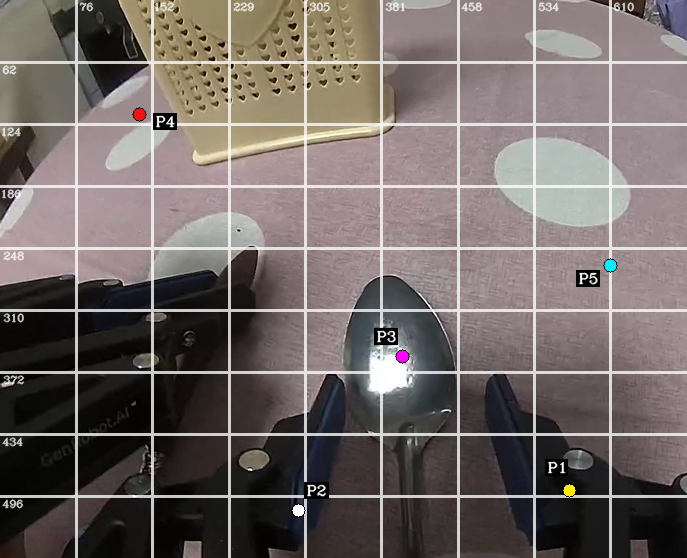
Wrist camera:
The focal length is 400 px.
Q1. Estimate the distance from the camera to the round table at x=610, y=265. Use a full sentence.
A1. Along the camera's viewing axis, the round table at x=610, y=265 is 14.0 cm out.

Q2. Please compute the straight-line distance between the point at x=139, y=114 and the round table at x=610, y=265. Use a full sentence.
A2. The distance of the point at x=139, y=114 from the round table at x=610, y=265 is about 41.2 cm.

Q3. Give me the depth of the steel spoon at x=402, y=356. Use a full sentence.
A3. From the lens, the steel spoon at x=402, y=356 is about 11.9 cm away.

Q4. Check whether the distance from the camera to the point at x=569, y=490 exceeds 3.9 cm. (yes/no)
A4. Yes.

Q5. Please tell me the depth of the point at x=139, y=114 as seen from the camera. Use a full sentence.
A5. The point at x=139, y=114 lies at roughly 34.5 cm from the camera.

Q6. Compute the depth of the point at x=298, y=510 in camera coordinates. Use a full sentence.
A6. By my estimate, the point at x=298, y=510 is 6.8 cm from the camera.

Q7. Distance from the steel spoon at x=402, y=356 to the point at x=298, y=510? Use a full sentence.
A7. The distance separating the point at x=298, y=510 and the steel spoon at x=402, y=356 is roughly 6.2 cm.

